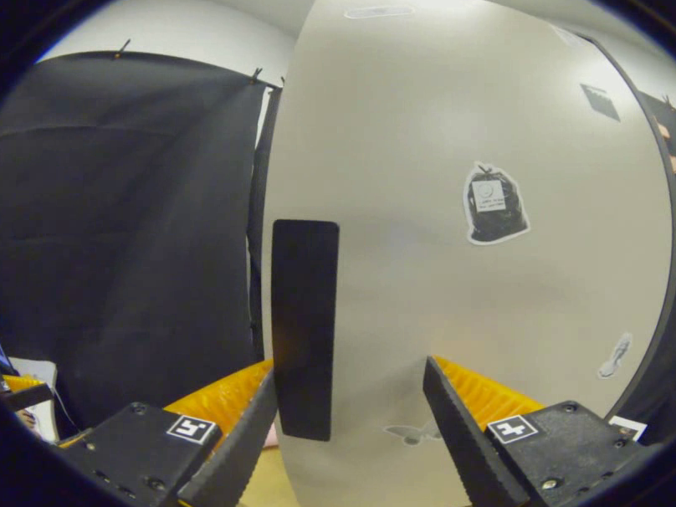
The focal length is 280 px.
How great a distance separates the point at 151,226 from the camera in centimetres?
46.5

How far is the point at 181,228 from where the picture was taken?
0.501m

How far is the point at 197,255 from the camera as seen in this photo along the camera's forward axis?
51.4 cm

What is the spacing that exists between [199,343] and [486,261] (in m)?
0.576

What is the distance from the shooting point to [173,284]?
483 millimetres

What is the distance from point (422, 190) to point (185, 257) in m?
0.505

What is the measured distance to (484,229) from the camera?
0.470 feet

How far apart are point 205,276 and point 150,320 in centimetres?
16.3

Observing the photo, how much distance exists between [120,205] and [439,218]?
567 mm

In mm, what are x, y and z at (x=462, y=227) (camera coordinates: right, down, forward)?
(70, -18, 145)

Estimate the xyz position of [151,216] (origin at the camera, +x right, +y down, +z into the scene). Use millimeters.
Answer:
(-380, -97, 465)

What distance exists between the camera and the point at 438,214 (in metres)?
0.147

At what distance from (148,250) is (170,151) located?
0.246 m

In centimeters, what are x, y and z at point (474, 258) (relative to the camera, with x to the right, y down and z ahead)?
(7.8, 0.2, 14.3)

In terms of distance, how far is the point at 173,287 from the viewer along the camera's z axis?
0.483m

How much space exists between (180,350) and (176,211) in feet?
1.088

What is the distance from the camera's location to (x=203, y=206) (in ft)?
1.762

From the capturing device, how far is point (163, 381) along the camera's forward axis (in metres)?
0.442
